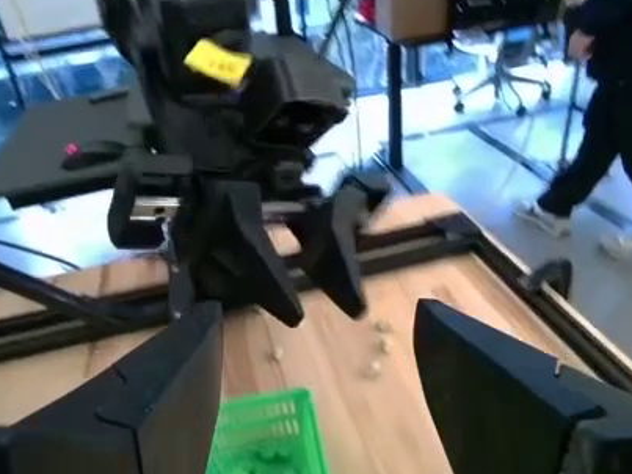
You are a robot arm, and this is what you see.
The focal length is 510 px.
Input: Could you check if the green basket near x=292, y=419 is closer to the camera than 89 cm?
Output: yes
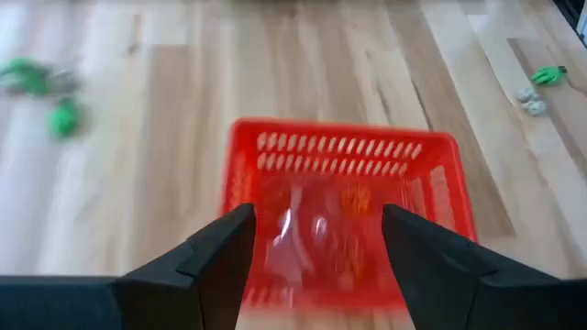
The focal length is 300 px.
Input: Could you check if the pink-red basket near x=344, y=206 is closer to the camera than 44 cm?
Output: yes
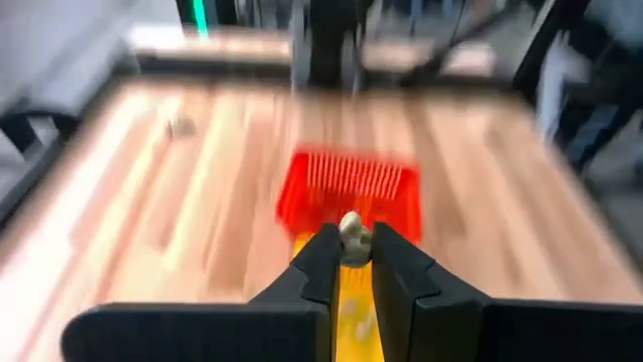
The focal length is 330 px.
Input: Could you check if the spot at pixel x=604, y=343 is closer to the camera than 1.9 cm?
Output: no
